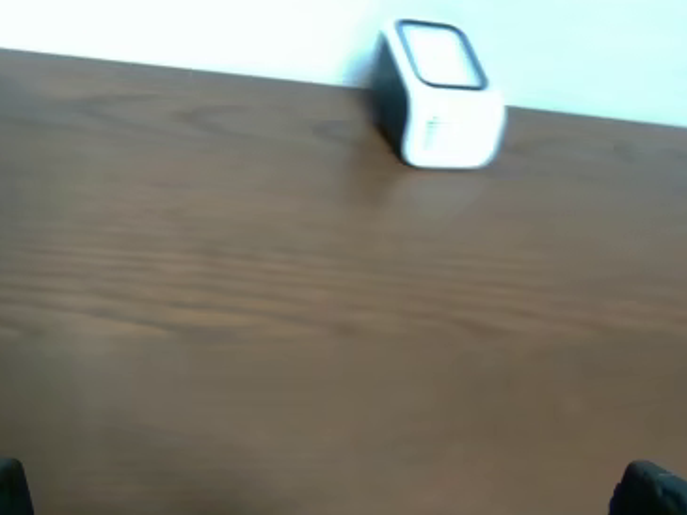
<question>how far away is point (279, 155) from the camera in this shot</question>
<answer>approximately 48.2 cm</answer>
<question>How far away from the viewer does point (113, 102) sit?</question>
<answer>approximately 48.5 cm</answer>
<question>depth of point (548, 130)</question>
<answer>approximately 65.2 cm</answer>
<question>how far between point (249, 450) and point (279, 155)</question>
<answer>approximately 27.0 cm</answer>
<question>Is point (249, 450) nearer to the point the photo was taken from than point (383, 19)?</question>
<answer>yes</answer>
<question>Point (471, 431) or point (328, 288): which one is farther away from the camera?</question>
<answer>point (328, 288)</answer>
